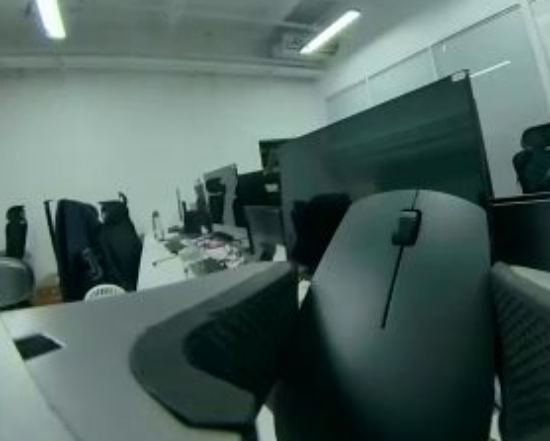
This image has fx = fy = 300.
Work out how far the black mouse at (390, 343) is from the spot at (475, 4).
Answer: approx. 4.0m
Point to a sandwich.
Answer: I can't spot any sandwich.
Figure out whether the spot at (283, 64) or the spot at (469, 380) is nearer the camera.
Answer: the spot at (469, 380)
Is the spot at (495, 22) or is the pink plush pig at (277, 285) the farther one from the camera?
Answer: I can't answer that: there isn't a pink plush pig in the photo.
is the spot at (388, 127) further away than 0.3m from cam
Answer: yes
